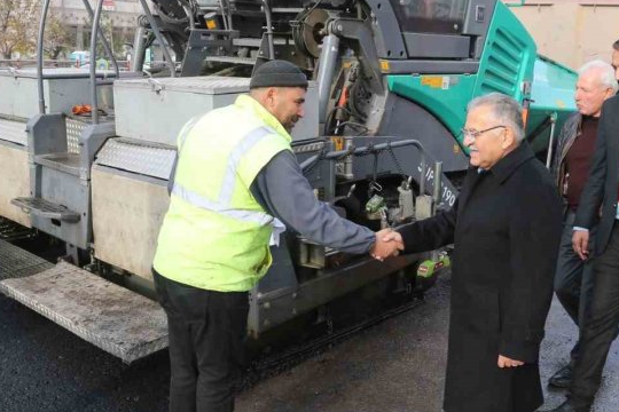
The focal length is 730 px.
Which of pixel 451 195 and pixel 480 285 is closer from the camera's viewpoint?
pixel 480 285

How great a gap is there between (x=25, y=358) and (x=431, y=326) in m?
2.49

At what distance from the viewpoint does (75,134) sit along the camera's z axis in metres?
4.77

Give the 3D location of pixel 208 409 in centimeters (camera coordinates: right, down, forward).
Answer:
(-40, 81, 292)

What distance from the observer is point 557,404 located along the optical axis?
12.4 feet

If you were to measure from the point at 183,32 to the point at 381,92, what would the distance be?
207cm

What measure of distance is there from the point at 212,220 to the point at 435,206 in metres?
2.02

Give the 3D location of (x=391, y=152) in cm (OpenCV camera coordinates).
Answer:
(51, -33, 448)

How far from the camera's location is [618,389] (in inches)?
155

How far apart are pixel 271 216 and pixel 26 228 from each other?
3.61 m

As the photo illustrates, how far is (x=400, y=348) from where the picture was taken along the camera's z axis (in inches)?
175

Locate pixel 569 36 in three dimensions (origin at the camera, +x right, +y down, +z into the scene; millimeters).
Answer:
(3793, -2485, 10534)

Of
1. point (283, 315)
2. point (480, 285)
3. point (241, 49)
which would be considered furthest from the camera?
point (241, 49)

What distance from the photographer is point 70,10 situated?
135 feet

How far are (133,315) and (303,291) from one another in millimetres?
862

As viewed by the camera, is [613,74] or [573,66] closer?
[613,74]

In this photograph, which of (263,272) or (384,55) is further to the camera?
(384,55)

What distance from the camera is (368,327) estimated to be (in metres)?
4.74

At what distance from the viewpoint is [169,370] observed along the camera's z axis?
4.13 metres

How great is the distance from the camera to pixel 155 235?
376 cm

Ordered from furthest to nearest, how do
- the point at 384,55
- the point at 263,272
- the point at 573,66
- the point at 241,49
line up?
1. the point at 573,66
2. the point at 241,49
3. the point at 384,55
4. the point at 263,272

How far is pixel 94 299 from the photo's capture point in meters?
3.88

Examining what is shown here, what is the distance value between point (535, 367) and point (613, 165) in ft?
4.02
